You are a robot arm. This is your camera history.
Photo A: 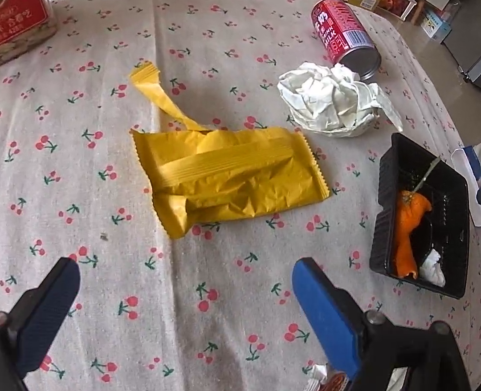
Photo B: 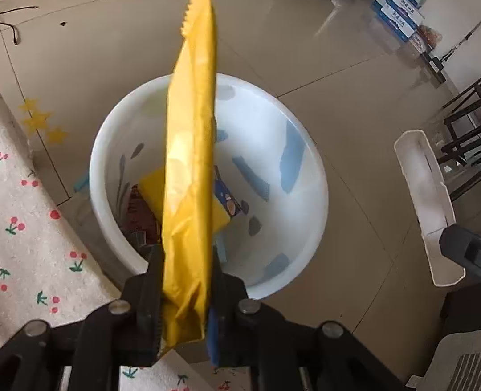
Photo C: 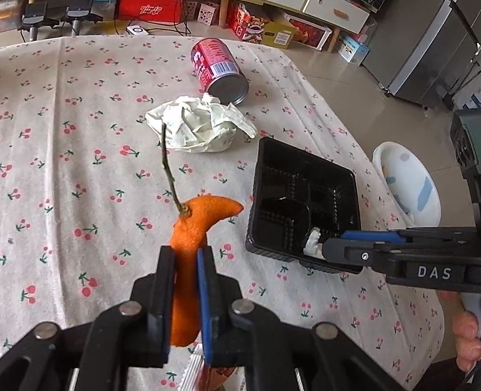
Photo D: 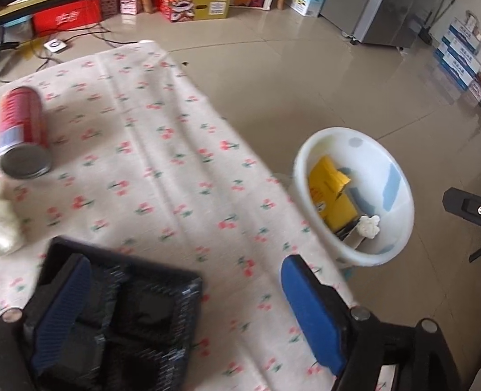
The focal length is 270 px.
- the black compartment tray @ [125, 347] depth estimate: 6.4 inches
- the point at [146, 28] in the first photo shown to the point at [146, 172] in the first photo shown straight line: 6.0 inches
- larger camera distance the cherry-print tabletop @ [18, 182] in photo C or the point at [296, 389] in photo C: the cherry-print tabletop @ [18, 182] in photo C
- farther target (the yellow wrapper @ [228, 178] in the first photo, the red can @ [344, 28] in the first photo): the red can
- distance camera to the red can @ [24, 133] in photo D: 6.7 inches
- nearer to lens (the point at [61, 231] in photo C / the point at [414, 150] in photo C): the point at [61, 231] in photo C
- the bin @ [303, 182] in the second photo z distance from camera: 9.7 inches
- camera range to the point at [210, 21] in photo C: 43.4 inches
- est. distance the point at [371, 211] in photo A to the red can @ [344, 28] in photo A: 6.6 inches
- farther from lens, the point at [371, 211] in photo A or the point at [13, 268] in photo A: the point at [371, 211] in photo A
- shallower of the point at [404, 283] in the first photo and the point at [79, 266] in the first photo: the point at [79, 266] in the first photo
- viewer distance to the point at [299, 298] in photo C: 8.7 inches
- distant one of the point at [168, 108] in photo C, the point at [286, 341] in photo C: the point at [168, 108] in photo C
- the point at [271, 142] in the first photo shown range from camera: 7.0 inches
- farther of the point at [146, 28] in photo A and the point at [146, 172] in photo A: the point at [146, 28] in photo A
